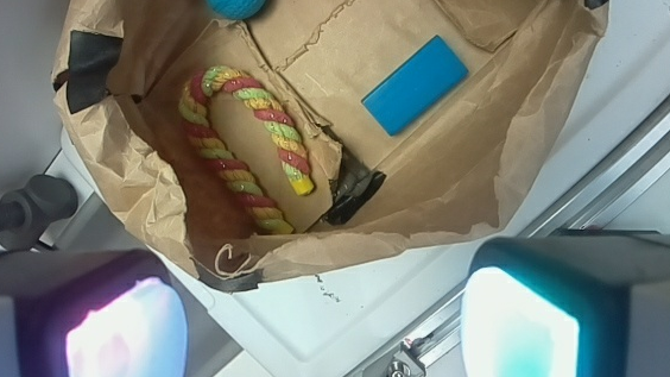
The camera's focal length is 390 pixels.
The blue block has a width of 31 mm.
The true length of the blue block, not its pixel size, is 63 mm.
